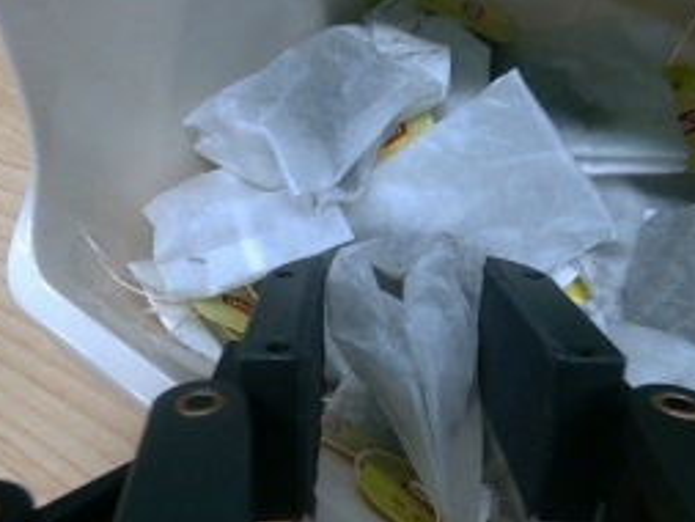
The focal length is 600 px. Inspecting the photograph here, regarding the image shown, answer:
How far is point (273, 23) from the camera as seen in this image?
133 millimetres

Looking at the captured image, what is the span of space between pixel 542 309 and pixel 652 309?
1.53 inches

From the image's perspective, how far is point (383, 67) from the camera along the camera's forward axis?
13.1 cm

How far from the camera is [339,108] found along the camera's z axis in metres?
0.128

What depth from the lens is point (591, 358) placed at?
0.226ft

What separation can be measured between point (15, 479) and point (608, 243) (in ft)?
0.477

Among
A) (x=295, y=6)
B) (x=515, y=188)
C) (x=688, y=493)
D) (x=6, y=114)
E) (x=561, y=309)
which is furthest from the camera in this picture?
(x=6, y=114)

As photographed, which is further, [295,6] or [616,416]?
[295,6]

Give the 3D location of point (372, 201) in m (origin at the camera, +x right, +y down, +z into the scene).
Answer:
(0.005, -0.012, 0.126)

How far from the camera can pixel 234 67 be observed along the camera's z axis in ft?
0.422

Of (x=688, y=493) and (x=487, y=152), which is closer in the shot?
(x=688, y=493)

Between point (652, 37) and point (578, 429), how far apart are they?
12.0 cm

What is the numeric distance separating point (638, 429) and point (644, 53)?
0.118 metres

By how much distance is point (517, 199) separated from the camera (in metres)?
0.117

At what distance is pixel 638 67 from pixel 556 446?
11.3 cm

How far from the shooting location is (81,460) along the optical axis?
146 mm

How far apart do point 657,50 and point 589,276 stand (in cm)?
7.3

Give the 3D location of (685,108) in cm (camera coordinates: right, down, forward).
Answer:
(8.0, -3.6, 14.3)

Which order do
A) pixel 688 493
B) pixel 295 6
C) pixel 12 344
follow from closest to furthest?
1. pixel 688 493
2. pixel 295 6
3. pixel 12 344

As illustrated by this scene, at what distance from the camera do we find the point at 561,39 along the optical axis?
0.501 feet

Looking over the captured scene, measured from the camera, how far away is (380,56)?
0.132m

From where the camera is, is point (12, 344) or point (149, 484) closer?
point (149, 484)

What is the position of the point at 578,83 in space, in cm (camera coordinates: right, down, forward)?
(5.6, -4.3, 14.6)
